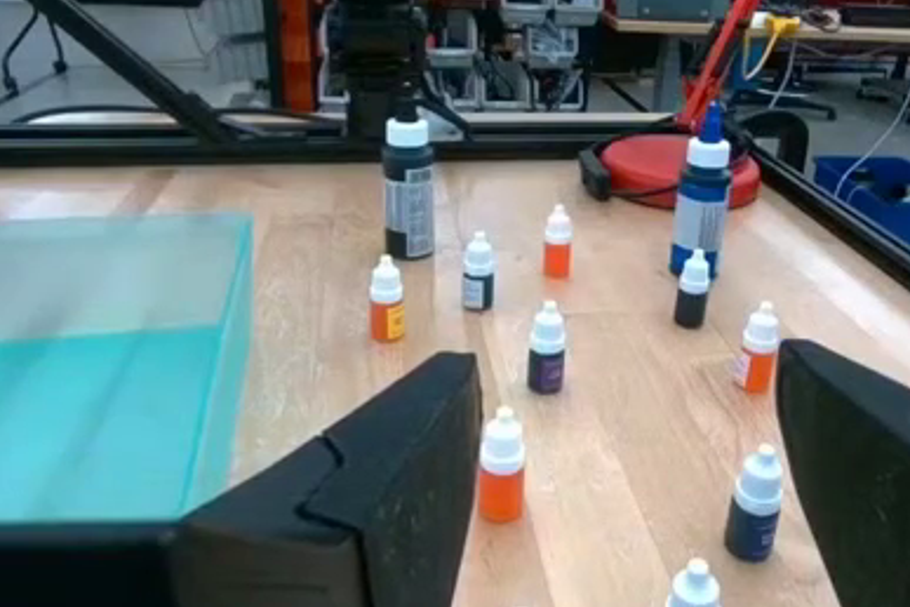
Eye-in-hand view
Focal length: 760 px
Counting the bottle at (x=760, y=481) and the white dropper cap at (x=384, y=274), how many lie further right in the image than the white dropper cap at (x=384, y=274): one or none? one
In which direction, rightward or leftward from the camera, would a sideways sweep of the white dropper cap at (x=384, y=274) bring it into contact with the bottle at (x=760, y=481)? rightward
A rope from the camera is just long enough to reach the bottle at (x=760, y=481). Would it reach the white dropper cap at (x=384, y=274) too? no
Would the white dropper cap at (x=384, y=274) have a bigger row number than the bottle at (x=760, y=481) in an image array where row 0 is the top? no
